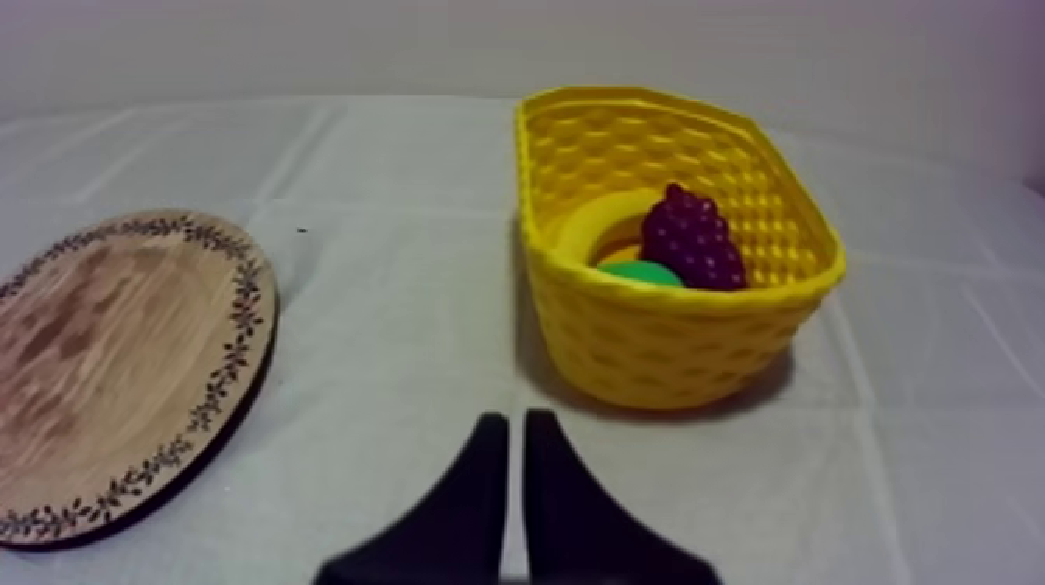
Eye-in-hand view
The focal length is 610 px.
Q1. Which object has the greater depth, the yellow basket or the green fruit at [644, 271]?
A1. The green fruit

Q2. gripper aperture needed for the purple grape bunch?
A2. 7.3 cm

